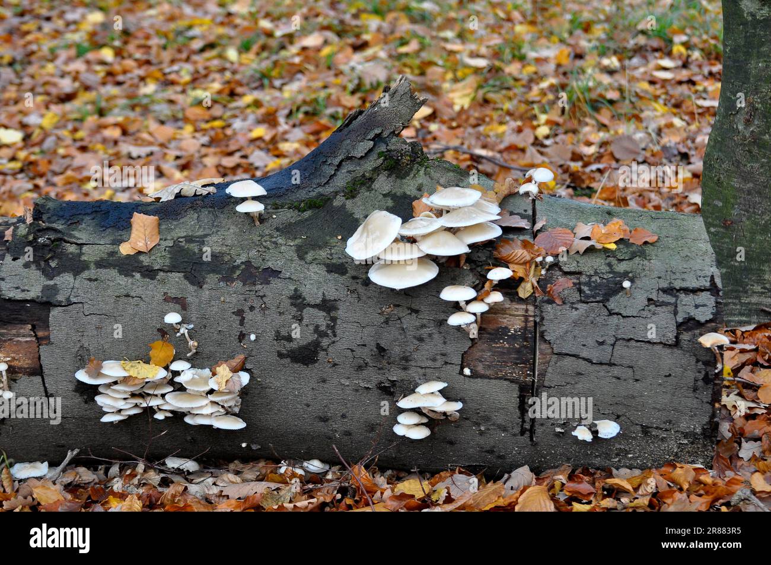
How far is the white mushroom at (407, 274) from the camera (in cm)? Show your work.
Opposite edges: (368, 277), (438, 270)
Physical size: about 34.7 cm
Apparent size = sqrt((438 - 368)^2 + (277 - 270)^2) = 70 px
Focal length: about 630 px
Depth = focal length * physical size / apparent size = 630 * 34.7 / 70 = 312.3 cm
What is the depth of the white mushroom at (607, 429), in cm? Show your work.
Opposite edges: (596, 428), (620, 428)
Physical size: about 12.3 cm
Apparent size = 620 - 596 = 24 px
Depth = focal length * physical size / apparent size = 630 * 12.3 / 24 = 322.9 cm
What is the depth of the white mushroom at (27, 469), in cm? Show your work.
Opposite edges: (10, 471), (48, 469)
Physical size: about 21.6 cm
Apparent size = sqrt((48 - 10)^2 + (471 - 469)^2) = 38 px
Depth = focal length * physical size / apparent size = 630 * 21.6 / 38 = 358.1 cm
